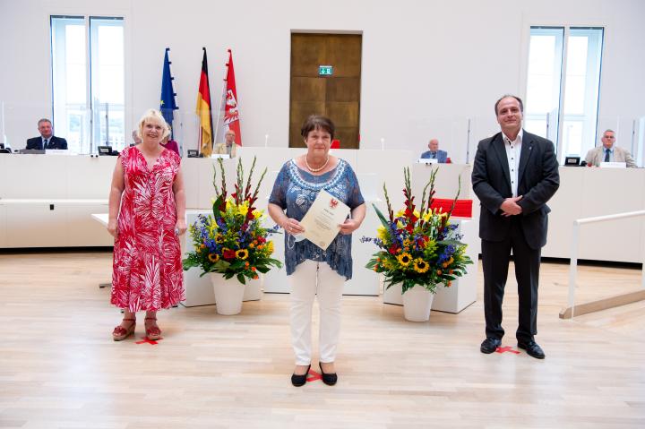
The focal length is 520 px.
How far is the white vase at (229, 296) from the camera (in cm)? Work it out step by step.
Edge pixels: (221, 273), (221, 315)
Real span: about 32.3 cm
Span in pixels = 315 - 273 = 42 px
Distance = focal length * real span / span in pixels = 520 * 32.3 / 42 = 399.9 cm
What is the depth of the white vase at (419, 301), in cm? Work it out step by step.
Edge pixels: (417, 284), (417, 322)
Real span: about 28.7 cm
Span in pixels = 322 - 284 = 38 px
Distance = focal length * real span / span in pixels = 520 * 28.7 / 38 = 392.7 cm
